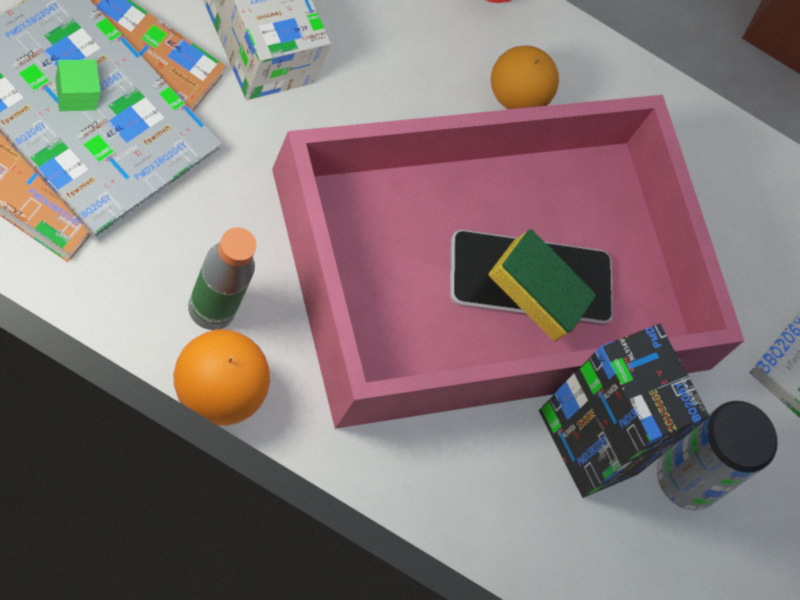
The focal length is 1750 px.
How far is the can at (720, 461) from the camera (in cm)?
152.8
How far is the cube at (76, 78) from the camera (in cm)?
157.5
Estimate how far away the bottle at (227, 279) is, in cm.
146.4
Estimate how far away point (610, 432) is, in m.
1.505
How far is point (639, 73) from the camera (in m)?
1.799
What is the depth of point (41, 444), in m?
1.280
